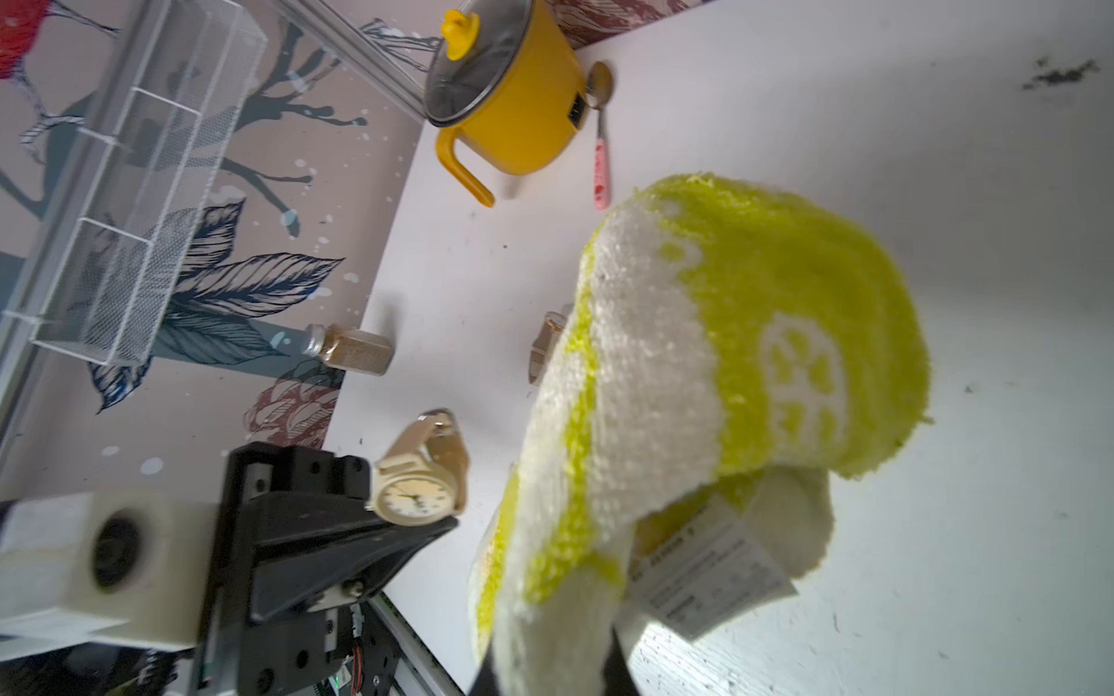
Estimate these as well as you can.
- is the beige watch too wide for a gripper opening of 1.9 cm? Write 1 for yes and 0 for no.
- 1
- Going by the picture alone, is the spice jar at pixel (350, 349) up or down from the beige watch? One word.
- up
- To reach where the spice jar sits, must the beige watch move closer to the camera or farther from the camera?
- farther
